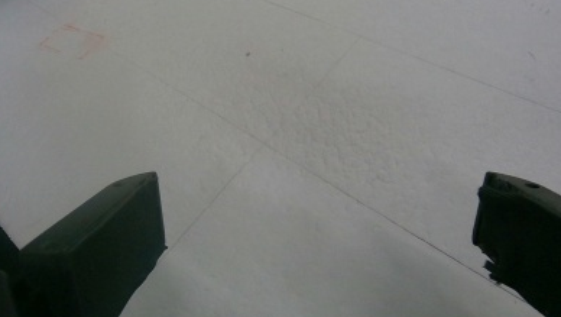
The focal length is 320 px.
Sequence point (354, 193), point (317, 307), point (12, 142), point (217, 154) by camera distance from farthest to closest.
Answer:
point (12, 142), point (217, 154), point (354, 193), point (317, 307)

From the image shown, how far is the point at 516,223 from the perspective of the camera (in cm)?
7.2

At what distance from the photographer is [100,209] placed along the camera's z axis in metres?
0.069

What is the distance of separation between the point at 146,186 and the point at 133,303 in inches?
3.12

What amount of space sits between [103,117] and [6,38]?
0.421 ft

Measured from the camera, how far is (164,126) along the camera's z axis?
177 mm

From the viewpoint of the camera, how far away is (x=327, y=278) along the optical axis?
127mm

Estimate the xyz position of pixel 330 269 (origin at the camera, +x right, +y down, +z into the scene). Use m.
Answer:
(0.021, 0.046, 0.129)

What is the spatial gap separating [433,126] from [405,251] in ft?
0.215

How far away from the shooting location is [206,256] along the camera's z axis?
0.453 ft

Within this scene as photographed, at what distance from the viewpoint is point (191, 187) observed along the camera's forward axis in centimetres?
15.6

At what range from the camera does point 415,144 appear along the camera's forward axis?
0.497 feet

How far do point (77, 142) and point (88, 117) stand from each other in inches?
0.67

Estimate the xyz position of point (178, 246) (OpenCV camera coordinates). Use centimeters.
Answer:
(-4.6, 4.0, 14.2)

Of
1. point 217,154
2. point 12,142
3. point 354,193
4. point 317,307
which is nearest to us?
point 317,307

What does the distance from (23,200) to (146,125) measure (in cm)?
7.2

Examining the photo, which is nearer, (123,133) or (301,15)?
(123,133)

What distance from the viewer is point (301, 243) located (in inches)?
5.33

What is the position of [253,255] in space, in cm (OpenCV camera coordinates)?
(-1.1, 4.2, 13.6)

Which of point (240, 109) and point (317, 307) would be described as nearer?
point (317, 307)

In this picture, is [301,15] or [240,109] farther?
[301,15]

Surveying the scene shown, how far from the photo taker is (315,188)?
147mm

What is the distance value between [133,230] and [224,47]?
0.155m
